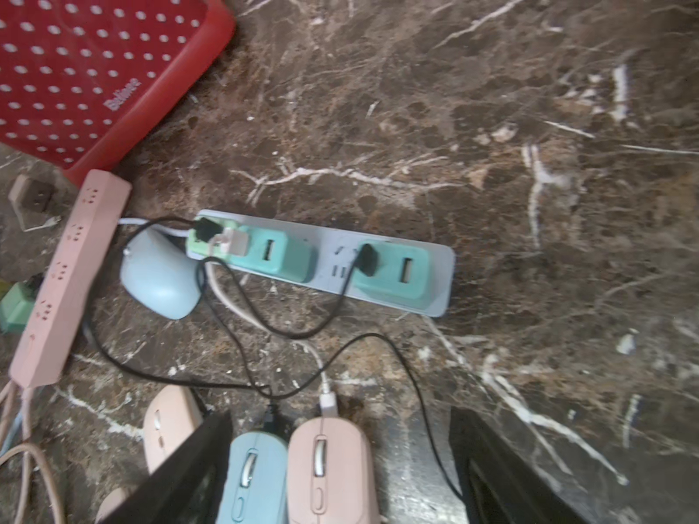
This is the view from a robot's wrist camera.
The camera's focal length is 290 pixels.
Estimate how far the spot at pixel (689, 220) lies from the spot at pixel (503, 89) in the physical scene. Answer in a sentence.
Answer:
distance from the spot at pixel (503, 89) to the spot at pixel (689, 220) is roughly 5.4 in
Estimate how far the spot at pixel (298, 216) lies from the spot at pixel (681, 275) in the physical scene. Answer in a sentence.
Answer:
distance from the spot at pixel (681, 275) to the spot at pixel (298, 216) is roughly 10.2 in
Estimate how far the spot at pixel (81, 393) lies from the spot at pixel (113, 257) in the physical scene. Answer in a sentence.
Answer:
distance from the spot at pixel (113, 257) to the spot at pixel (81, 393) is roughly 5.7 in
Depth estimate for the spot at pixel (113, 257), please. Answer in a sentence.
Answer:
The range from the camera to the spot at pixel (113, 257) is 13.5 in.
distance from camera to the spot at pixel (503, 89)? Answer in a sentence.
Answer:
Along the camera's viewing axis, the spot at pixel (503, 89) is 8.9 in out.
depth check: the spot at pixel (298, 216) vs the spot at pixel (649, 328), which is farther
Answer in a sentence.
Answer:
Ranking the spot at pixel (298, 216) and the spot at pixel (649, 328) by depth, the farther comes out as the spot at pixel (298, 216).
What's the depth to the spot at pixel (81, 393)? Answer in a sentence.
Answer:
The estimated depth of the spot at pixel (81, 393) from the camera is 12.5 in.
